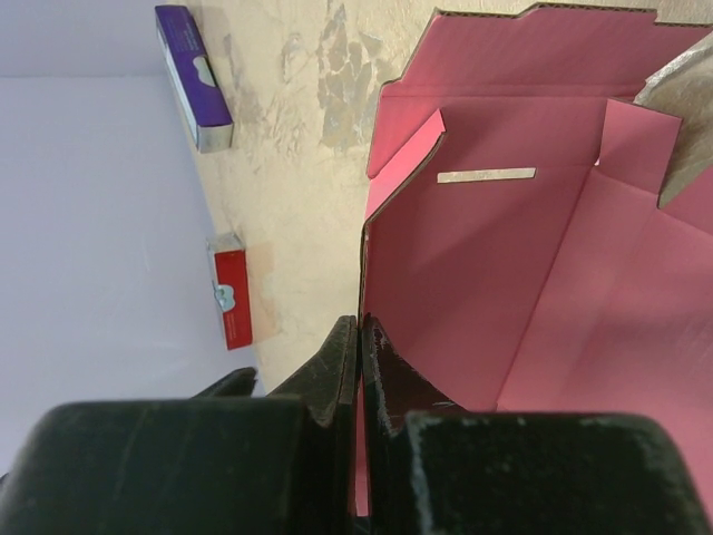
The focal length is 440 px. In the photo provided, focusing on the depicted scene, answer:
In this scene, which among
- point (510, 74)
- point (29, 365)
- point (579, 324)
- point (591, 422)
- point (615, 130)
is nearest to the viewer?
point (591, 422)

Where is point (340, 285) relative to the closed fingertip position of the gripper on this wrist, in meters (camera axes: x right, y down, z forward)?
(-0.019, -0.008, 0.206)

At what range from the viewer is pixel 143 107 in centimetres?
79.3

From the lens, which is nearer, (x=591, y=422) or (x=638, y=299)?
(x=591, y=422)

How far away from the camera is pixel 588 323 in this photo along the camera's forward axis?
161 mm

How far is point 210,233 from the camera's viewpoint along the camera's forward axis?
778mm

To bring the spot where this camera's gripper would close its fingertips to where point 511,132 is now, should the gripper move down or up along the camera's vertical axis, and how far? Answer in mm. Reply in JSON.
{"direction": "up", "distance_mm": 58}

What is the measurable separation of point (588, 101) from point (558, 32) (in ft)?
0.10

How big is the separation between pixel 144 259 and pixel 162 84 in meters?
0.35

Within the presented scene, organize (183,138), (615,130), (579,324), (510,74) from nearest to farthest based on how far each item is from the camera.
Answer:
(510,74)
(615,130)
(579,324)
(183,138)

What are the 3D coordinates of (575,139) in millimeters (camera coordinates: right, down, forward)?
(64, -41, 132)

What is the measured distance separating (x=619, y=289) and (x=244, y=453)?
0.15m

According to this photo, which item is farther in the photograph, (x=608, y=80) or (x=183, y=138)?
(x=183, y=138)

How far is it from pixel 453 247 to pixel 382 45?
14.0 centimetres

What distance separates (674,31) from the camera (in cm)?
10.9

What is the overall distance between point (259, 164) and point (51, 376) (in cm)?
47.2

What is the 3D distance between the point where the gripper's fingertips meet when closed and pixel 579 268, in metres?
0.08

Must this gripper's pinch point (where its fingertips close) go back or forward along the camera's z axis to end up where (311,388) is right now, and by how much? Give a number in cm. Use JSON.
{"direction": "back", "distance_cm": 6.4}

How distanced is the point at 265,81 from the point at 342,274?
0.619ft

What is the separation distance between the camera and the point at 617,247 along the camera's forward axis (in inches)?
5.69

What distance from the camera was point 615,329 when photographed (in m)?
0.15

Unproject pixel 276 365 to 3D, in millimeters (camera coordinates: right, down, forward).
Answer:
(-121, 124, 601)

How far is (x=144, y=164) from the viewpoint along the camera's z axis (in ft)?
2.51

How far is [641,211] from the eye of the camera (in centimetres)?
13.4

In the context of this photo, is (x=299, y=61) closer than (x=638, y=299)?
No

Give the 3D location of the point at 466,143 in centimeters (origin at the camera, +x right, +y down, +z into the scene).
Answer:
(2.8, -3.7, 12.3)

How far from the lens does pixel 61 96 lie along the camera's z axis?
744mm
